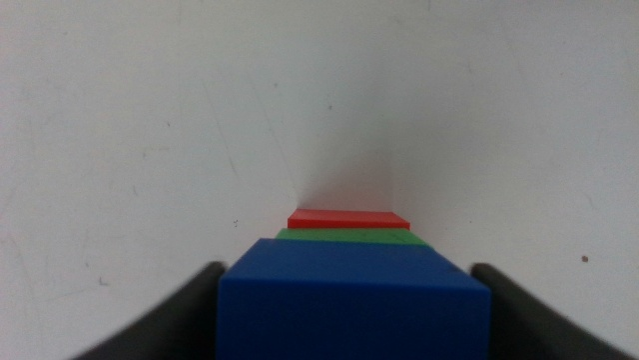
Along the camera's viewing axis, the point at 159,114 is 22.5 cm out.
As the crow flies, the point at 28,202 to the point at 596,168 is 28.6 cm.
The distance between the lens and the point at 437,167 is 23.1 cm.
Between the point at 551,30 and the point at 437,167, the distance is 9.3 cm.
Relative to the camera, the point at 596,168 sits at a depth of 23.5 cm.
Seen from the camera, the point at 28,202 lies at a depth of 22.1 cm.
